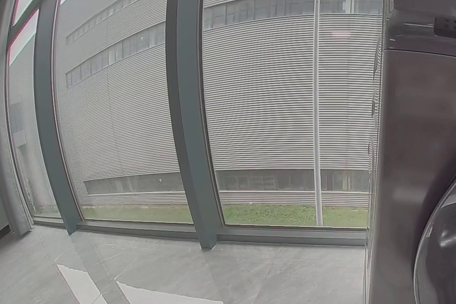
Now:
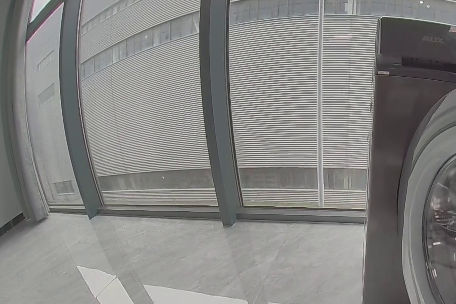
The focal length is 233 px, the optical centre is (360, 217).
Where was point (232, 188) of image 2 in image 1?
[210, 206]
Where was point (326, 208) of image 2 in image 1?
[320, 228]
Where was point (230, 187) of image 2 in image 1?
[208, 205]
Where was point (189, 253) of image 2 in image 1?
[162, 285]
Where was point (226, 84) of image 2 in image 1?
[200, 84]
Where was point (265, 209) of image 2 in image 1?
[250, 228]
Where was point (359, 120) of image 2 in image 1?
[360, 125]
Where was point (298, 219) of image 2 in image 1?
[287, 241]
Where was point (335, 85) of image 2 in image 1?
[328, 81]
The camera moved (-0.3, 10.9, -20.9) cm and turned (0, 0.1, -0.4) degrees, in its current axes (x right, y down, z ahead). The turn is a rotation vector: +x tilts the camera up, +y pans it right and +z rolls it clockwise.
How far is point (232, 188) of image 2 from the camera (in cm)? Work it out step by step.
In image 1: (210, 206)
Lens distortion: too large to triangulate
Depth by eye ≈ 127.8 cm
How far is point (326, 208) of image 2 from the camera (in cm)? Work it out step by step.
In image 1: (320, 228)
Lens distortion: small
Corrected for the turn = (320, 228) rotated by (0, -0.1, 0.4) degrees = (320, 228)
Disparity in y = 228 - 208 = 20 px
Pixels from centre = 228 - 217 = 11 px
Depth = (focal length · move down - pixels from centre · move ahead) / disparity = (233 · 10.9 - 11 · (-20.9)) / 20 = (2539.7 - (-229.9)) / 20 = 2769.6 / 20 = 138.5 cm
